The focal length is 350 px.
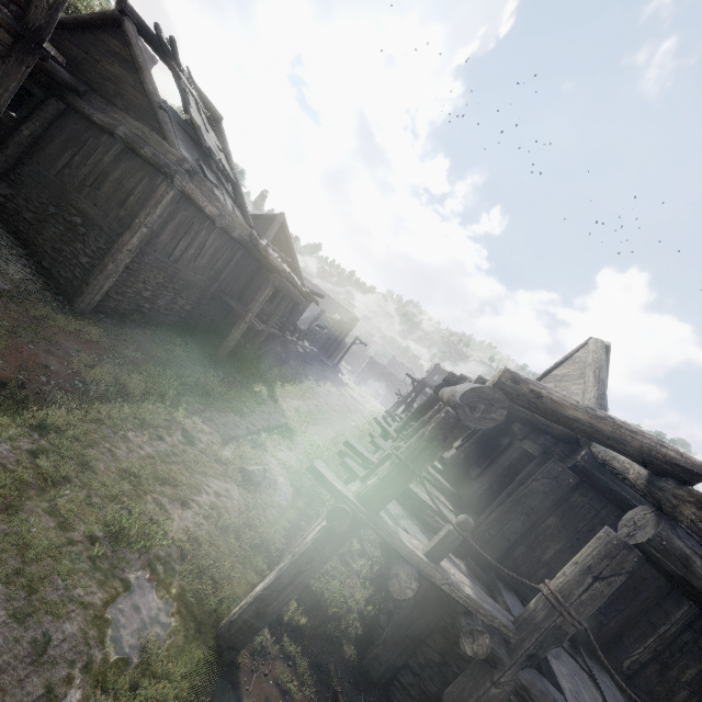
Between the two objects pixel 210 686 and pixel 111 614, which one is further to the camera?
pixel 210 686

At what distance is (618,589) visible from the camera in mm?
5730

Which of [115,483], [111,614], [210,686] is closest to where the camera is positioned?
[111,614]

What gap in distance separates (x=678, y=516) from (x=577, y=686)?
248cm

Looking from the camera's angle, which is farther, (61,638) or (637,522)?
(637,522)

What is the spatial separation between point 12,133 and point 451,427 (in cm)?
1570

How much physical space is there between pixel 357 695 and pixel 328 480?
4.04 meters

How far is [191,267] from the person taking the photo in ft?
44.0

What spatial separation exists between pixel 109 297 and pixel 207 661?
10332 millimetres

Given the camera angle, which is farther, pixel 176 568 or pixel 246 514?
pixel 246 514

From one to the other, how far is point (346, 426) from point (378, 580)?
1182 cm

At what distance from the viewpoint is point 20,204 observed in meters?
10.7

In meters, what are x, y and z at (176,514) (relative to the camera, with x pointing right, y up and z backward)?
(-3.01, -2.82, -6.04)

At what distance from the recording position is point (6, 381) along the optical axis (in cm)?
614

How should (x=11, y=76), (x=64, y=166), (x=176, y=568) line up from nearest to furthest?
(x=176, y=568) < (x=11, y=76) < (x=64, y=166)

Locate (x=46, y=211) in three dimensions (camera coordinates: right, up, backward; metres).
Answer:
(-9.19, 4.22, -10.59)

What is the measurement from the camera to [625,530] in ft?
13.9

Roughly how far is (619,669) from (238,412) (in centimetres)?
1018

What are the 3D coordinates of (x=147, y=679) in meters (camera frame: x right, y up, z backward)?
(-2.16, -3.48, -3.72)

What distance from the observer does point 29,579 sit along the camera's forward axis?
12.4ft

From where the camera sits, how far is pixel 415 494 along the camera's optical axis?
668 cm

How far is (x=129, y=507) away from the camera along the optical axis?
5.50 m

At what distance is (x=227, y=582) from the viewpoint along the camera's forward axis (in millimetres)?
5488
